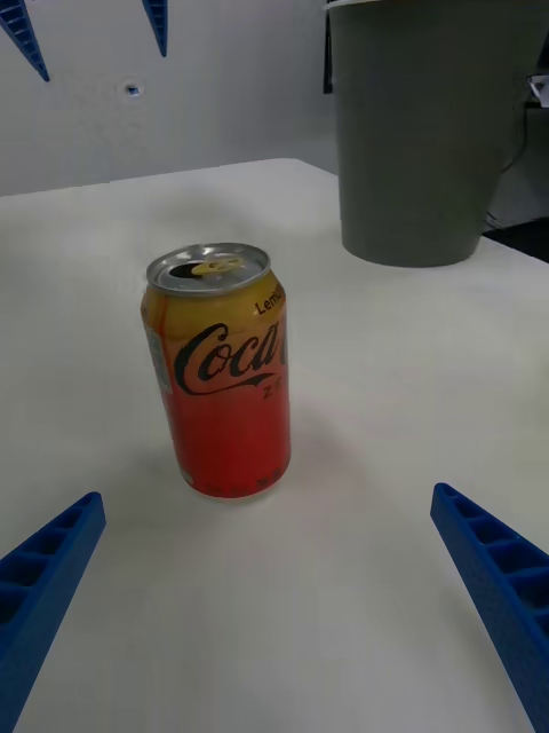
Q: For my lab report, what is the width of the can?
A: 2.4in
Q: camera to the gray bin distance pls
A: 15.4in
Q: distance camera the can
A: 7.2in
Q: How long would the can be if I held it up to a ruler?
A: 5.1in
